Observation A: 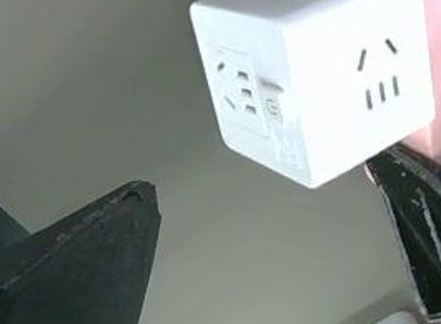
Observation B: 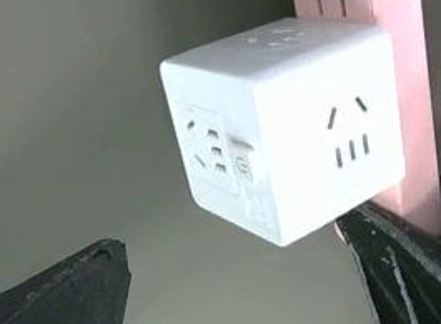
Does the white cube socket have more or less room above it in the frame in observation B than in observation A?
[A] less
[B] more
[B] more
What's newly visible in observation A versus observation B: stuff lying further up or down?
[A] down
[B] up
[A] down
